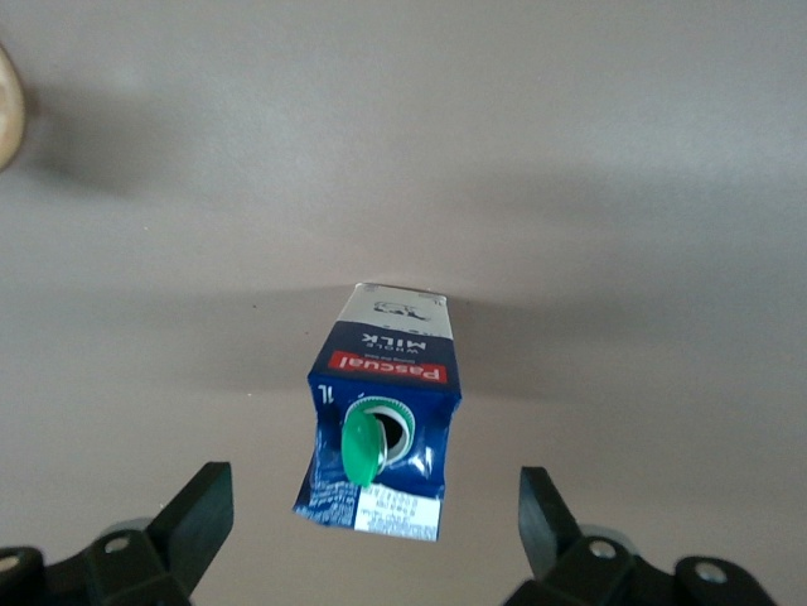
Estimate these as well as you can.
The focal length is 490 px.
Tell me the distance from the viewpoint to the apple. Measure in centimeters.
Apple not found.
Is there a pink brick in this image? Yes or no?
No.
